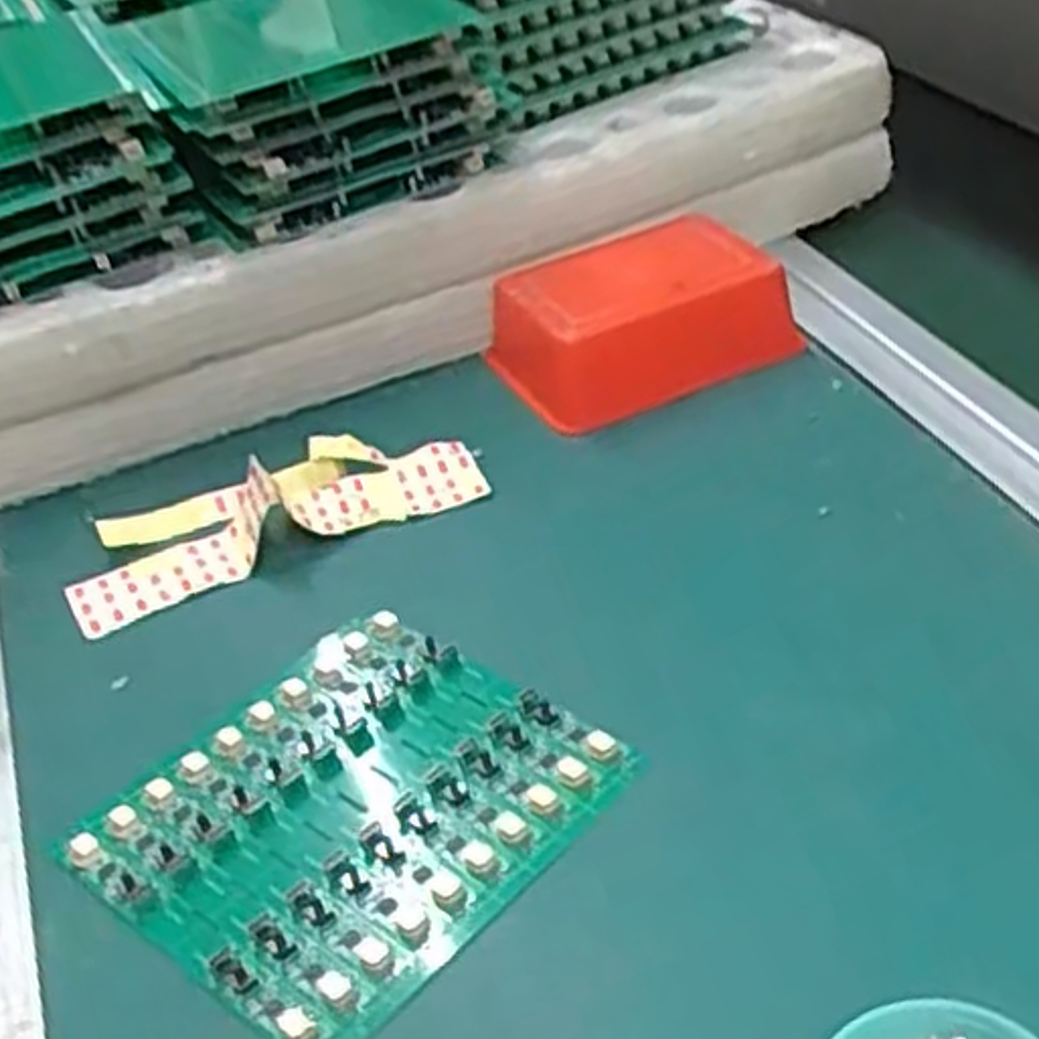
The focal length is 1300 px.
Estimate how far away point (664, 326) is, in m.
0.574
